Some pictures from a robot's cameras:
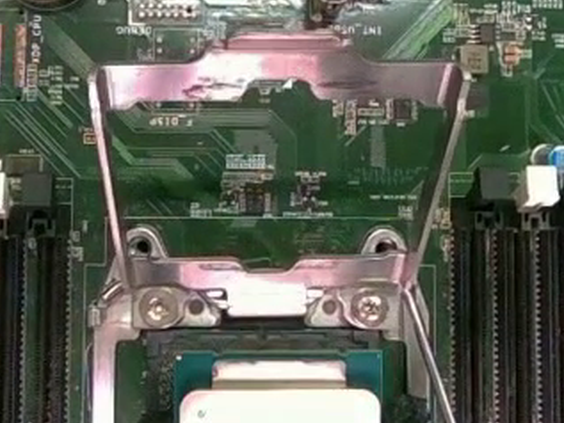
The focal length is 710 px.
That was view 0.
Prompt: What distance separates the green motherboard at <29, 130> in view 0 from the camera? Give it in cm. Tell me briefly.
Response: Around 15.8 centimetres.

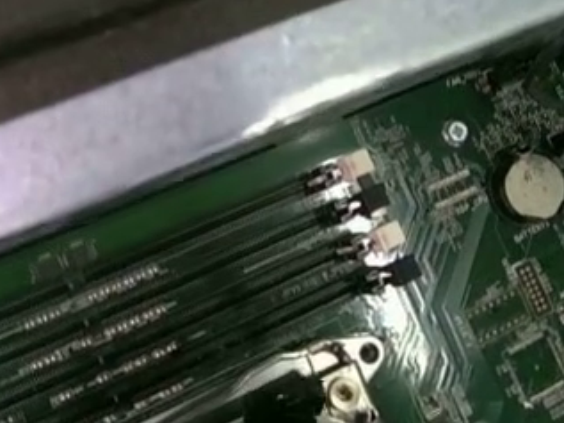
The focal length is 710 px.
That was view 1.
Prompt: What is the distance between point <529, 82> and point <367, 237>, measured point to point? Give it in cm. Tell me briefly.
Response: My estimate is 8.0 centimetres.

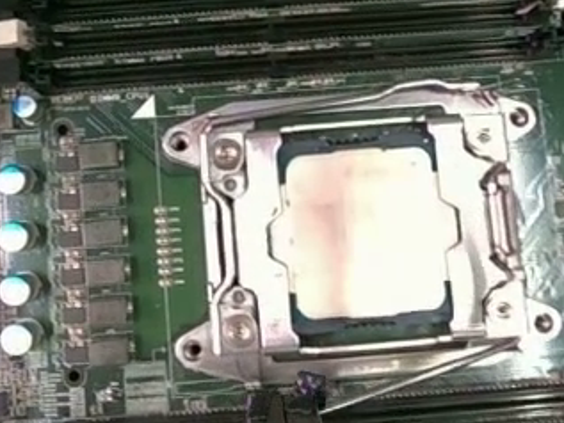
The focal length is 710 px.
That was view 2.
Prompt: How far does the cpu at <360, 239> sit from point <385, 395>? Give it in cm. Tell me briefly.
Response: About 4.2 centimetres.

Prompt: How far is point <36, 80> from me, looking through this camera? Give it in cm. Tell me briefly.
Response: Roughly 17.8 centimetres from the viewpoint.

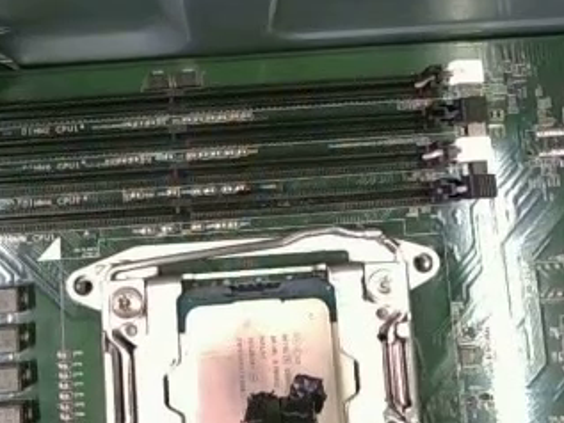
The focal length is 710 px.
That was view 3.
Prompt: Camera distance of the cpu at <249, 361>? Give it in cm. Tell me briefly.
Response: The camera is 19.1 centimetres from the cpu at <249, 361>.

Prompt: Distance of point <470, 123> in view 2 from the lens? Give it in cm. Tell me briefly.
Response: 19.5 centimetres or so.

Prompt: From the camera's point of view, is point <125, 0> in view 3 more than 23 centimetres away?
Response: No.

